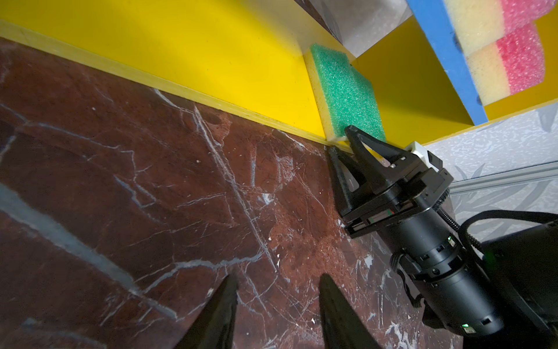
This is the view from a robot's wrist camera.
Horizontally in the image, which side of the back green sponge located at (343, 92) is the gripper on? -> left
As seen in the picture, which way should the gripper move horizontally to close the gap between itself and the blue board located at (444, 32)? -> right
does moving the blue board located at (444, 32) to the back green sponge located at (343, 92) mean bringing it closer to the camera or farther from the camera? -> farther
